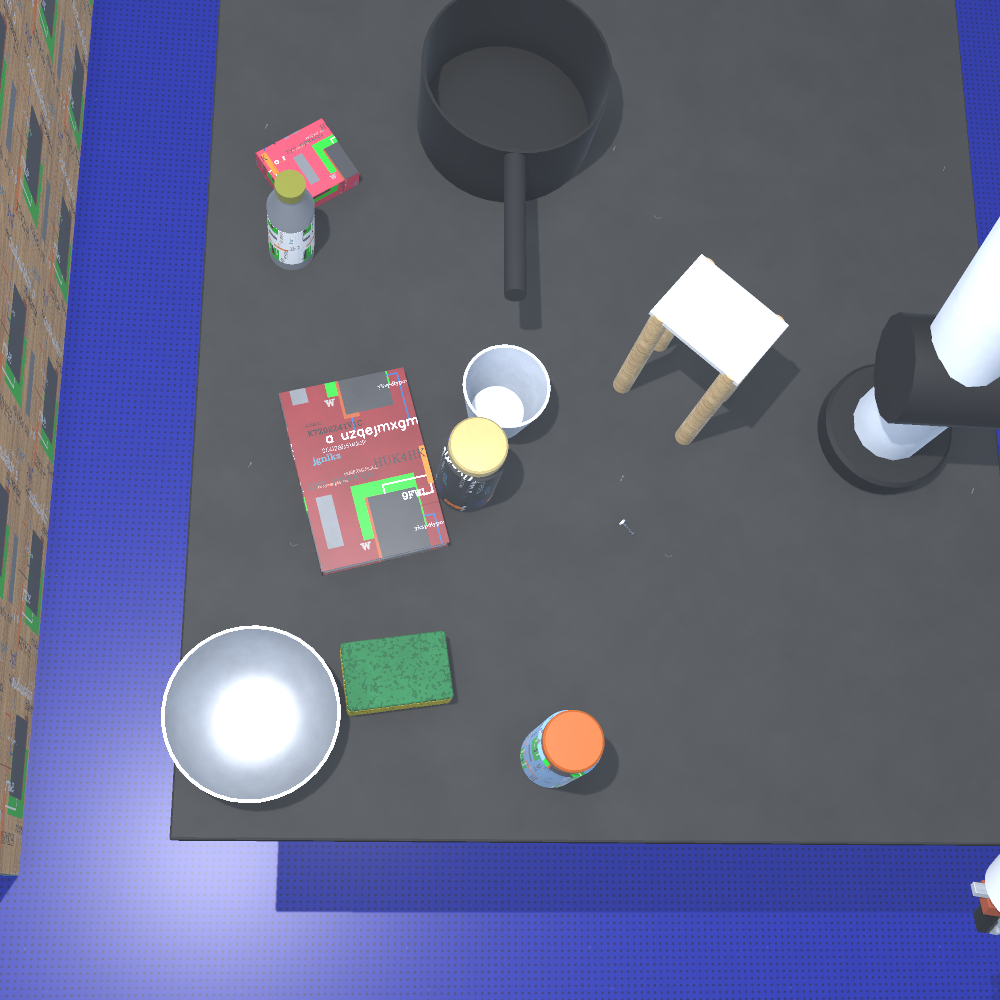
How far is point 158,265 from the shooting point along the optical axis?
8.210ft

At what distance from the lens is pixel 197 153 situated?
2567 mm

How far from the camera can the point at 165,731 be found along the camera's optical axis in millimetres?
1365

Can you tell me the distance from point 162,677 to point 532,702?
1.016 metres

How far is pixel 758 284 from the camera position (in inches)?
64.15

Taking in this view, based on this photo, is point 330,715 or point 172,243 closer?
point 330,715

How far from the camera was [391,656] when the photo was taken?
4.695 ft

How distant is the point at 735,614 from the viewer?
60.01 inches

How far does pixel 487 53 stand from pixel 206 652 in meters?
0.741

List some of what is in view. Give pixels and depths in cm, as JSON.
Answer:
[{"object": "box", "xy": [312, 161], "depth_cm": 157.2}, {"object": "sponge", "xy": [396, 673], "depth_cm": 142.7}]

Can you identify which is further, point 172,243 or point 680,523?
point 172,243

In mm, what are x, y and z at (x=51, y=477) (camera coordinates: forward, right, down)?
(2372, -716, -36)

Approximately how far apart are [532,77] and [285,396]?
471 millimetres

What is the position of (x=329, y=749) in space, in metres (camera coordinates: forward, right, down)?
(1.379, -0.158, 0.232)

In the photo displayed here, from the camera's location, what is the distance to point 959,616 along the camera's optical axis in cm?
155.4

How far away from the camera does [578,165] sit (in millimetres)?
1624

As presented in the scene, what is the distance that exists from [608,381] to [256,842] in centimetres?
106.7

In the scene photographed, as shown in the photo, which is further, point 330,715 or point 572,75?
point 572,75
